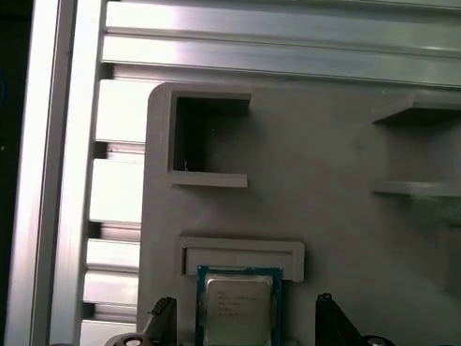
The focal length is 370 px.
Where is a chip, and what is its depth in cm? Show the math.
Pixel: (238, 299)
Endpoints: (197, 307), (279, 310)
Apparent size = √((279 - 197)² + (310 - 307)²) = 82 px
Real size ≈ 3.6 cm
Depth = focal length · real size / apparent size = 370 · 3.6 / 82 = 16.2 cm
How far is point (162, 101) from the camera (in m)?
0.180
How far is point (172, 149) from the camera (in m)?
0.139
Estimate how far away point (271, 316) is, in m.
0.161
